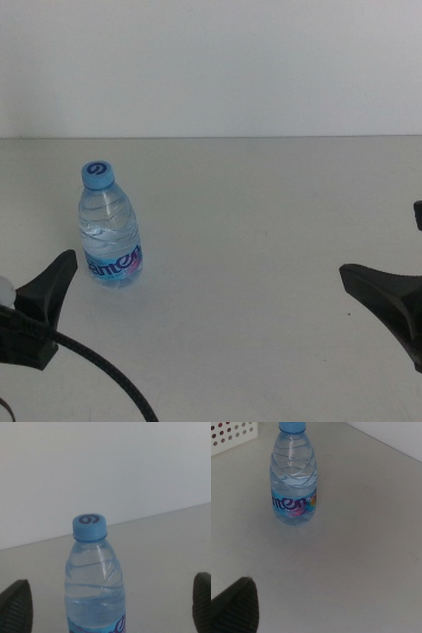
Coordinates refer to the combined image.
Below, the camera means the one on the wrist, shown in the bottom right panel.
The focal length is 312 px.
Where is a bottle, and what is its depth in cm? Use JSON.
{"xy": [295, 468], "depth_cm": 40.3}
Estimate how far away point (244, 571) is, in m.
0.408
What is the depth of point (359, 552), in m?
0.446
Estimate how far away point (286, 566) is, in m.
0.418
